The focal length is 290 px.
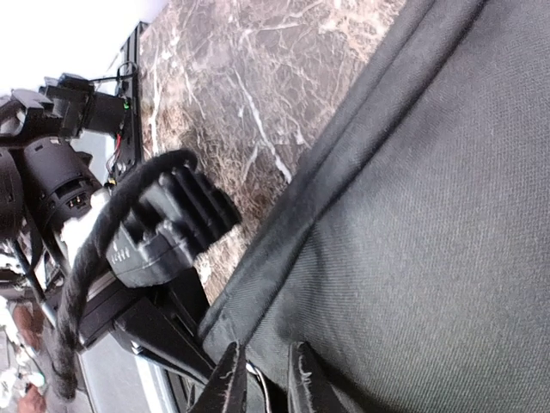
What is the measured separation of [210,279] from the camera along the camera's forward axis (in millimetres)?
266

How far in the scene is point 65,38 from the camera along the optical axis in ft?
1.433

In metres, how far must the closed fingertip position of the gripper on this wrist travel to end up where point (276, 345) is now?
0.017

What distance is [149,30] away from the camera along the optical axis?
417mm

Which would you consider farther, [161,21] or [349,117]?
[161,21]

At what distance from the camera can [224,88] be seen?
10.72 inches

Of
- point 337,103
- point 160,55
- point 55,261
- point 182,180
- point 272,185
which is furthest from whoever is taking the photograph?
point 160,55

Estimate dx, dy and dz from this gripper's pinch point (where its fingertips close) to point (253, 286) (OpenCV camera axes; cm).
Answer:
(-0.6, -2.0, 2.2)

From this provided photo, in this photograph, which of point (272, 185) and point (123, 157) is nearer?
point (272, 185)

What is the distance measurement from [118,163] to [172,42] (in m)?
0.200

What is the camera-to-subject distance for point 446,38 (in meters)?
0.066

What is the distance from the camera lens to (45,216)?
0.139m

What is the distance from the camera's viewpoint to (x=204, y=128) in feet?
0.938

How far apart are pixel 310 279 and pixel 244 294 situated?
0.033m

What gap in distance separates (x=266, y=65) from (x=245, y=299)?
202 mm

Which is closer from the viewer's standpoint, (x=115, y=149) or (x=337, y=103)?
(x=337, y=103)

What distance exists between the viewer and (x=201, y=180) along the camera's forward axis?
0.268 ft

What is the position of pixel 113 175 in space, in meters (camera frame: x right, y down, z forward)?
(-0.248, -0.051, 0.428)

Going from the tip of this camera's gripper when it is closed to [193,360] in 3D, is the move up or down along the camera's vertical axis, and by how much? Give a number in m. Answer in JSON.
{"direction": "down", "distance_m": 0.024}

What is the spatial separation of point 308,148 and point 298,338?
0.141 meters

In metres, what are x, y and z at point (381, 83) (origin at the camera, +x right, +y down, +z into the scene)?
(0.036, -0.039, 0.082)

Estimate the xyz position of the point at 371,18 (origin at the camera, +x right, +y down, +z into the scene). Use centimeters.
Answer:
(7.7, -13.8, 17.7)

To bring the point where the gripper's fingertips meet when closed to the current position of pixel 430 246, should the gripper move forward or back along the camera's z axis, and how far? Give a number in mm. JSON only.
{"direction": "back", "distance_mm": 23}

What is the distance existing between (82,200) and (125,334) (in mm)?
82

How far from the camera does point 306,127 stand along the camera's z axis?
21.0cm

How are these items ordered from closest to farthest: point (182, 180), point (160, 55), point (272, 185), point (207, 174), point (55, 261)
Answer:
point (182, 180) < point (55, 261) < point (272, 185) < point (207, 174) < point (160, 55)

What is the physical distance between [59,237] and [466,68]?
0.197 m
